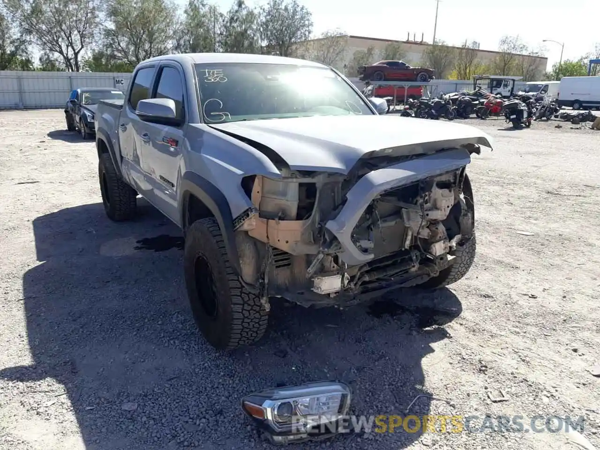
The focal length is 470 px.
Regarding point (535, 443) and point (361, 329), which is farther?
point (361, 329)

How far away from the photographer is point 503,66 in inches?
2283

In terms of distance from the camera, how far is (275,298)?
151 inches

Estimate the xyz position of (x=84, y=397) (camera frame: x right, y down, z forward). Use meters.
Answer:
(-1.26, 1.01, 2.75)

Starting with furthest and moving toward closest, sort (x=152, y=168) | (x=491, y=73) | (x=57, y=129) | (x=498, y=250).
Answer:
(x=491, y=73) → (x=57, y=129) → (x=498, y=250) → (x=152, y=168)

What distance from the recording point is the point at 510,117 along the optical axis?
20.1 meters

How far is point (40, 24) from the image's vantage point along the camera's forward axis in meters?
40.1

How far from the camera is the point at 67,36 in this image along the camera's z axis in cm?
4141

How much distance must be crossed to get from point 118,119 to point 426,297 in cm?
379

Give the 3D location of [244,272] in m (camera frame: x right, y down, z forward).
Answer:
(-0.32, 0.27, 2.72)

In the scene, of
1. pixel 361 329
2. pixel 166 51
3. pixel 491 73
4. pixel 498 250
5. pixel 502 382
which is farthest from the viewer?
pixel 491 73

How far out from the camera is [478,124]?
21922mm

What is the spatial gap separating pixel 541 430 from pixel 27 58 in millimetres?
50006

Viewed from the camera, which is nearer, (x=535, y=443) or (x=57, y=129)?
(x=535, y=443)

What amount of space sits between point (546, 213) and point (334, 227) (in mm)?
5165

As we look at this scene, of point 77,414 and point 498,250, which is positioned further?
point 498,250

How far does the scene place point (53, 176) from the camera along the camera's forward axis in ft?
29.3

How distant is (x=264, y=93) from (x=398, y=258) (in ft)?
5.79

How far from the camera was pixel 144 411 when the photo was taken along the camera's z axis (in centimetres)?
263

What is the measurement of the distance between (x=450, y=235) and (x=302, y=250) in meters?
1.30

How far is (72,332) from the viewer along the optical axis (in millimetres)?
3461

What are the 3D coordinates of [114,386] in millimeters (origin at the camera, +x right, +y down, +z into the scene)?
(-1123, 979, 2852)

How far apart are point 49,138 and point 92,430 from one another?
1409cm
